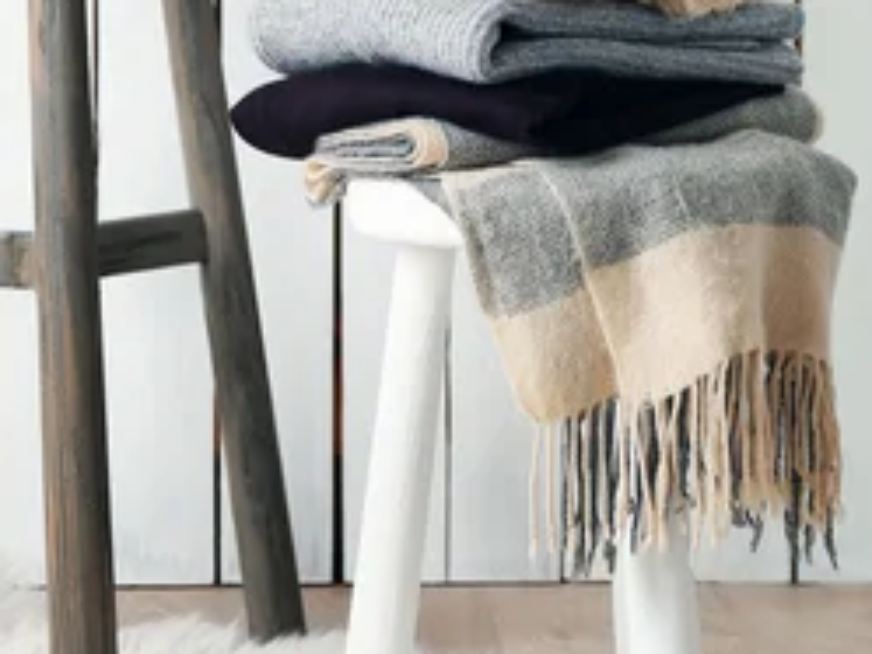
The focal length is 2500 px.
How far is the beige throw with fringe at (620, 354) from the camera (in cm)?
124.5
